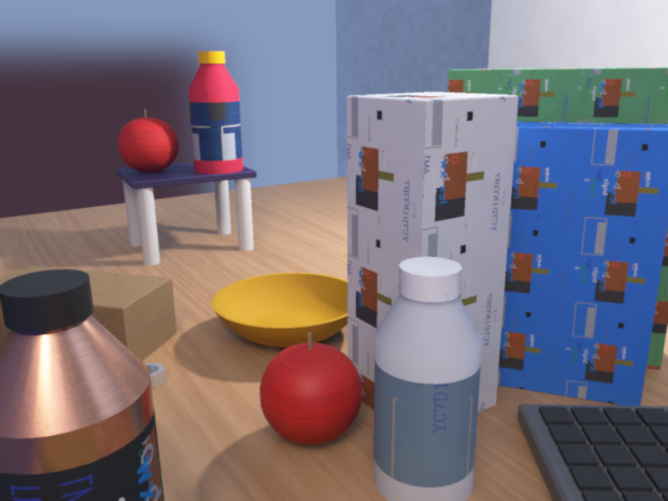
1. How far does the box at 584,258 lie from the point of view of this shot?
~38 cm
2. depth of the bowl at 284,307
~55 cm
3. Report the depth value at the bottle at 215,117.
~69 cm
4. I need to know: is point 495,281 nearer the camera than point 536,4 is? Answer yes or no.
yes
